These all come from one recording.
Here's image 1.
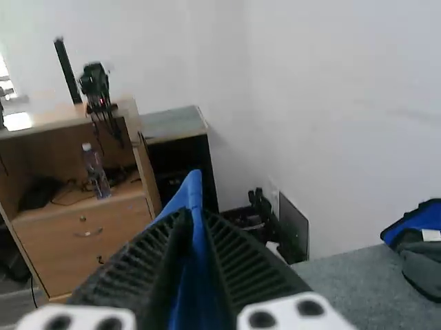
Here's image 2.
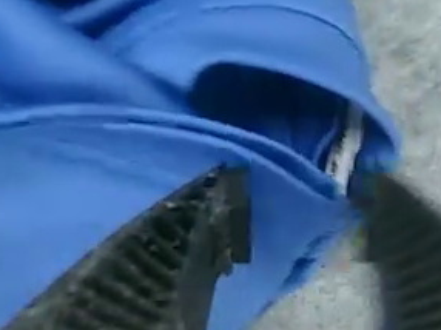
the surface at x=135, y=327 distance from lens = 9.6 centimeters
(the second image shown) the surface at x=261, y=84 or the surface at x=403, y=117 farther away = the surface at x=403, y=117
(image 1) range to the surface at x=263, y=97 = 123.9 centimeters
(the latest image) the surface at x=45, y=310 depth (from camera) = 9.7 centimeters
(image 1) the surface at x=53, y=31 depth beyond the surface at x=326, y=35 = 51.6 centimeters
